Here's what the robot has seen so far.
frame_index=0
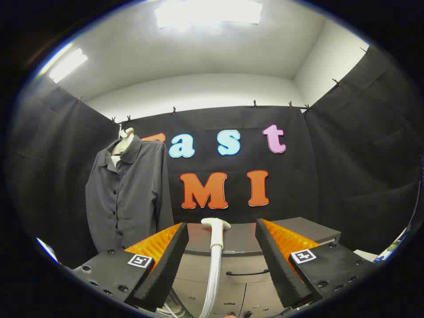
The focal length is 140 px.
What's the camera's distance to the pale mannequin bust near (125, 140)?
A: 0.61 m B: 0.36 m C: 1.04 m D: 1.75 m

A: 0.61 m

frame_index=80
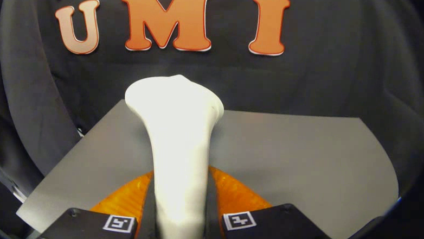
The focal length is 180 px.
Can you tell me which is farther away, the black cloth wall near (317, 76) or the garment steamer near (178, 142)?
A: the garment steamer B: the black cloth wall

B: the black cloth wall

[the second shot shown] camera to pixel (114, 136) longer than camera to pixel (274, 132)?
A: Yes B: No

B: No

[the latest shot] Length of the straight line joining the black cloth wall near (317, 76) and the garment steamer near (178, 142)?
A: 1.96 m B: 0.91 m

B: 0.91 m

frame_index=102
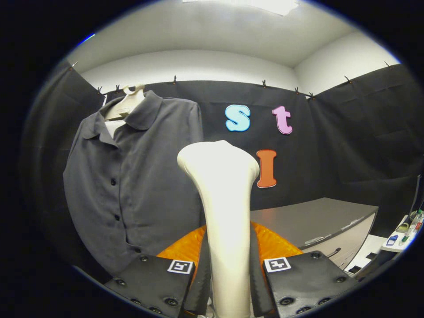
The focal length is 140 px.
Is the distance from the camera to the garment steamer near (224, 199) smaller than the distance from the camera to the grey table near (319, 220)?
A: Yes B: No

A: Yes

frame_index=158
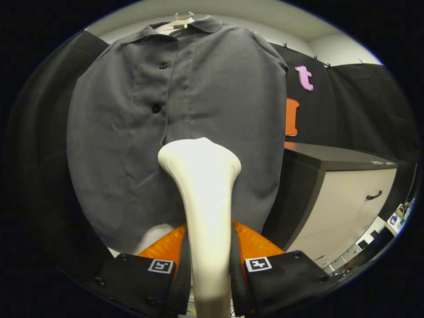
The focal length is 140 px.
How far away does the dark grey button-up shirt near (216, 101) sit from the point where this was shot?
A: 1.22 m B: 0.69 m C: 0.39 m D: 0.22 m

D: 0.22 m

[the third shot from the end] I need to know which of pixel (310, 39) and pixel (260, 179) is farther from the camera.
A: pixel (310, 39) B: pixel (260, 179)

A: pixel (310, 39)

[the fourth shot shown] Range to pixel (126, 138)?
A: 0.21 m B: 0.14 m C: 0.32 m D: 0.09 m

A: 0.21 m

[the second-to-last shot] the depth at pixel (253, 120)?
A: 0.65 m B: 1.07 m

B: 1.07 m

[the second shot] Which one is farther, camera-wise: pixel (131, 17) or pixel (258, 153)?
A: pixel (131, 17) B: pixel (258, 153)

A: pixel (131, 17)

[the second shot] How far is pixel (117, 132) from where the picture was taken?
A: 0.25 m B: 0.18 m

A: 0.25 m

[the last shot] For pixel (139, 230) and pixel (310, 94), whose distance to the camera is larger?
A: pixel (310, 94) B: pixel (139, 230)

A: pixel (310, 94)

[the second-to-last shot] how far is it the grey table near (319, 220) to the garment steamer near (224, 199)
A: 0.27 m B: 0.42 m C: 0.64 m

B: 0.42 m

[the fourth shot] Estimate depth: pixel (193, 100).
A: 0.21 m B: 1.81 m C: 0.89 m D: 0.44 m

A: 0.21 m

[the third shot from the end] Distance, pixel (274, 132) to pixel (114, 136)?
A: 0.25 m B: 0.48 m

A: 0.25 m

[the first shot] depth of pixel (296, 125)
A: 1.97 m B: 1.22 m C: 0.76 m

B: 1.22 m

